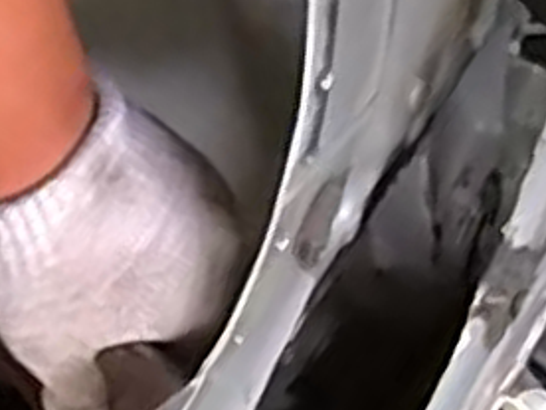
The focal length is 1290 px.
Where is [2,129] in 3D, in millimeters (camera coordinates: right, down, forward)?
(-87, -24, 426)

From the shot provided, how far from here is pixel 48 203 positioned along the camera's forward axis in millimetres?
438

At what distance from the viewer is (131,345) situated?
0.456 meters

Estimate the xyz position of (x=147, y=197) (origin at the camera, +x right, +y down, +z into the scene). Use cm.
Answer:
(-4.3, -0.3, 45.3)

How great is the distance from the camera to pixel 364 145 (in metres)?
0.458

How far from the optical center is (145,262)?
448 mm

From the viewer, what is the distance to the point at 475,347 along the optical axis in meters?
0.462

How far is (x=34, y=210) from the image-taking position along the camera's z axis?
0.438 metres

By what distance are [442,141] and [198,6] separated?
0.145 meters

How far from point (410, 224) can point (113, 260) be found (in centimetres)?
24.5

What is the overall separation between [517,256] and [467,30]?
0.315 feet

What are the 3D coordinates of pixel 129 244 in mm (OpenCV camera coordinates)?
(-49, 14, 447)

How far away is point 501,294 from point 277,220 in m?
0.090

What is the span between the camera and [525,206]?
44.2 centimetres

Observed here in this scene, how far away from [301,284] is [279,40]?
21.3 centimetres

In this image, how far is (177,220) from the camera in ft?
1.503

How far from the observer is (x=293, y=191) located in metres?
0.424

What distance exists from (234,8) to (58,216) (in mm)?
247
